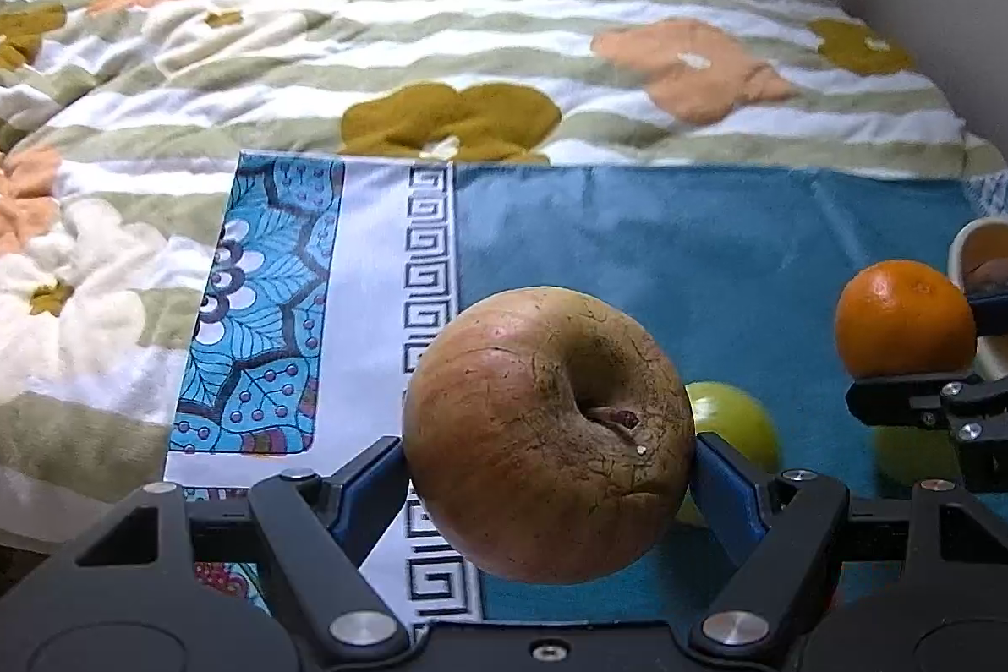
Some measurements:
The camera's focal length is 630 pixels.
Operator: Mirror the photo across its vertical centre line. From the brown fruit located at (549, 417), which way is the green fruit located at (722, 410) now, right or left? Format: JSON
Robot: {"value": "left"}
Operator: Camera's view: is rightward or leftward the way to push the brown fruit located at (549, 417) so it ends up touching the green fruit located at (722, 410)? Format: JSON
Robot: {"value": "rightward"}
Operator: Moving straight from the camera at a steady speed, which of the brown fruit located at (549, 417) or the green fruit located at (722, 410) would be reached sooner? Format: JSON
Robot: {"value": "the brown fruit"}
